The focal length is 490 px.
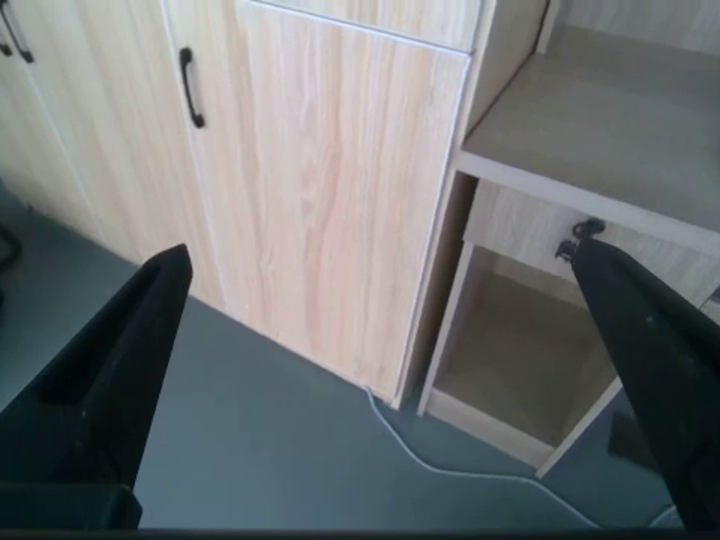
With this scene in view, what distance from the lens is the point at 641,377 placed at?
10.3 cm

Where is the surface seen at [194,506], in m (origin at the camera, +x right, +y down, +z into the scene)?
(-0.316, 0.452, 0.914)

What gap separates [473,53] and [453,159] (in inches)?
4.86

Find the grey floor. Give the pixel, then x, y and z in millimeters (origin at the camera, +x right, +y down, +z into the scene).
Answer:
[245, 435], at (-239, 346, 1006)

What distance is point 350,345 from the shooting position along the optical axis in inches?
37.69

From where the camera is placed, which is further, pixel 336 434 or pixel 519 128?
pixel 336 434

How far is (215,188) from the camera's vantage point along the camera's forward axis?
0.84 m

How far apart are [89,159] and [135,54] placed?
34.6 centimetres

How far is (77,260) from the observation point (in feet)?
4.10

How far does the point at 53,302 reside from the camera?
1.17 m

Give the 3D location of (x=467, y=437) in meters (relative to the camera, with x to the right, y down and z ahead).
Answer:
(0.224, 0.353, 1.039)

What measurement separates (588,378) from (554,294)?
0.905 feet

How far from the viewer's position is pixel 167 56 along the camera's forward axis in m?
0.70

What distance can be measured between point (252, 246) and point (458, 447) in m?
0.59

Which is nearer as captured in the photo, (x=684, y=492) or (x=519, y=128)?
(x=684, y=492)

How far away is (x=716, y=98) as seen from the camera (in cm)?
70.0

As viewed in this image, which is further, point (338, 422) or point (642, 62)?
point (338, 422)

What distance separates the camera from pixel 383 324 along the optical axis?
86.7 centimetres

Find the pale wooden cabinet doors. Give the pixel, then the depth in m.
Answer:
[320,165], 0.702 m
